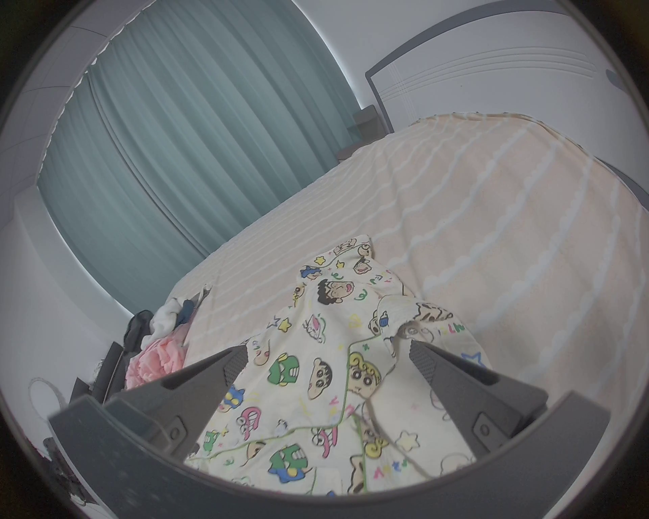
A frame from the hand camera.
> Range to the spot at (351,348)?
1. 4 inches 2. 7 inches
2. 7 inches
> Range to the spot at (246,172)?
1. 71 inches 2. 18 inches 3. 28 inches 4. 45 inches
4. 45 inches
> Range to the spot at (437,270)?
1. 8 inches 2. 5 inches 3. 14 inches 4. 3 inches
1. 8 inches
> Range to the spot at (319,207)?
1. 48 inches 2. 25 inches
2. 25 inches
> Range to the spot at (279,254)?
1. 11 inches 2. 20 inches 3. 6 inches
2. 20 inches
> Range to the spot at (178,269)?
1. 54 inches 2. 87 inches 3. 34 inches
1. 54 inches
